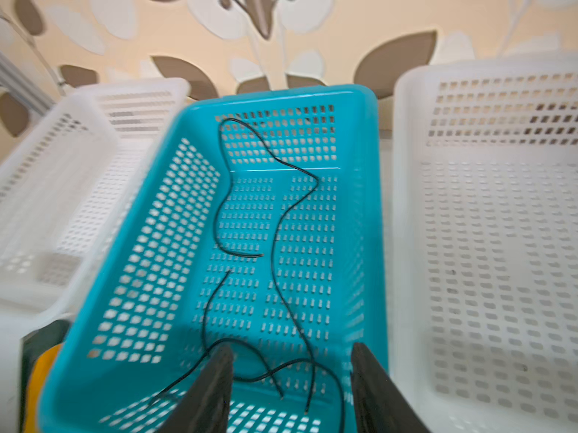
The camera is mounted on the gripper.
- hand lateral shift for the blue basket at (x=157, y=230): 154 mm left
- remaining fingertip advance to the blue basket at (x=157, y=230): 192 mm
